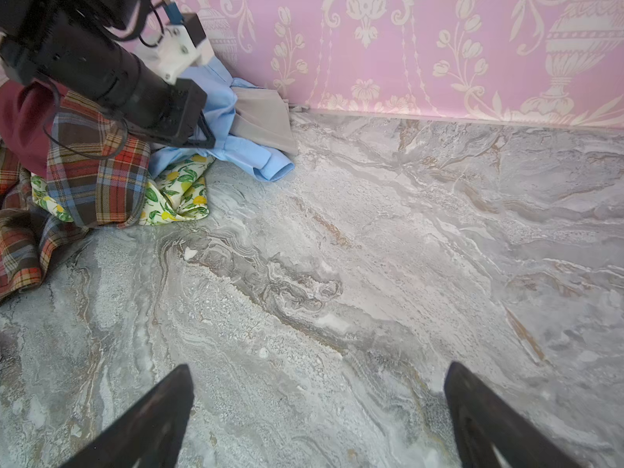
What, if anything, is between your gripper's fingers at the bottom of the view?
Nothing is held; the fingers are open over the bare marbled surface.

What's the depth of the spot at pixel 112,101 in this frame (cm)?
~25.2 centimetres

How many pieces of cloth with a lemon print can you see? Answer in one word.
One

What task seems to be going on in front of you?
A pile of cloths or clothes seems to be being handled, perhaps sorted or folded.

